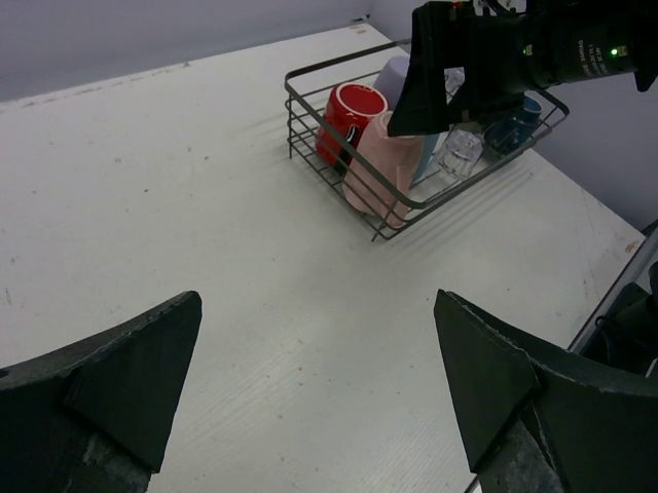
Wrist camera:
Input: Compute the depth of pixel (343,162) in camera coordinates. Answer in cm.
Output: It's 53.0 centimetres away.
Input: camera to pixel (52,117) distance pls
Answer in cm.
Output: Roughly 51.7 centimetres from the viewpoint.
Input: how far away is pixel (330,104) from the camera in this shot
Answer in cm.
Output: Estimated at 51.2 centimetres.
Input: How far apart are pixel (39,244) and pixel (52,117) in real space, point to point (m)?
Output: 0.205 metres
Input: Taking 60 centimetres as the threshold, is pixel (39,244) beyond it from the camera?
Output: nope
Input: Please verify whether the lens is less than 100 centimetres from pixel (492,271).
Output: yep
